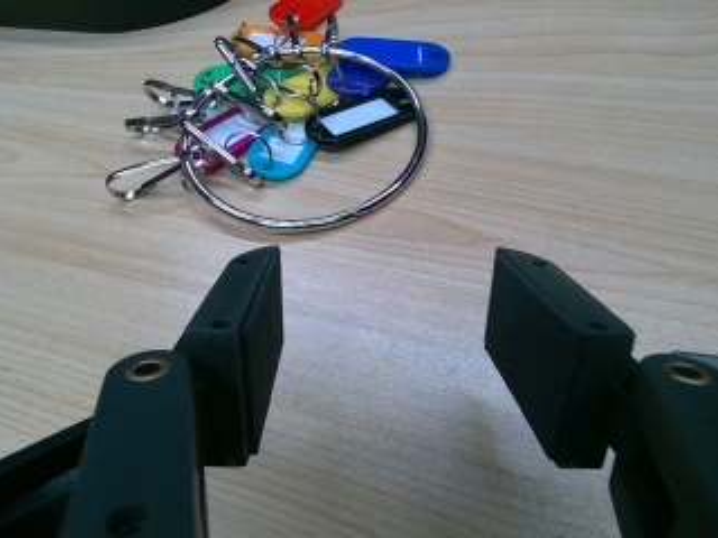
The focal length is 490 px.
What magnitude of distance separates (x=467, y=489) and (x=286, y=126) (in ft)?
0.43

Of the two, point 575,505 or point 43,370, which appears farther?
point 43,370

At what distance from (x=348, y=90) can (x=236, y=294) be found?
0.430 ft

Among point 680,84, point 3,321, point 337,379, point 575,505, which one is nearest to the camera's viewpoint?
point 575,505

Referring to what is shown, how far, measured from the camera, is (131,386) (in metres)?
0.06

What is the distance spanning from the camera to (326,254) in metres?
0.15

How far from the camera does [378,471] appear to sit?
0.373 ft

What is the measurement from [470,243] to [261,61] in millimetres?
110

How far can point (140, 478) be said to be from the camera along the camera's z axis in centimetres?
4.9

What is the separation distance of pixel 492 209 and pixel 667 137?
0.225 ft

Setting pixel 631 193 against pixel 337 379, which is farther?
pixel 631 193

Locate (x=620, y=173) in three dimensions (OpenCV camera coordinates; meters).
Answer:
(0.085, -0.031, 0.160)

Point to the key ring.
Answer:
(321, 135)

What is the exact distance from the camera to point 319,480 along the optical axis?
114mm

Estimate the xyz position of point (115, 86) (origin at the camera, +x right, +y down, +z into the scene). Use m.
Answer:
(-0.113, -0.085, 0.221)

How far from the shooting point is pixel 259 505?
0.11m

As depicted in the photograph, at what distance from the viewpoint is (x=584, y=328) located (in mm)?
69

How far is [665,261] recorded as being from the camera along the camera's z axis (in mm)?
139
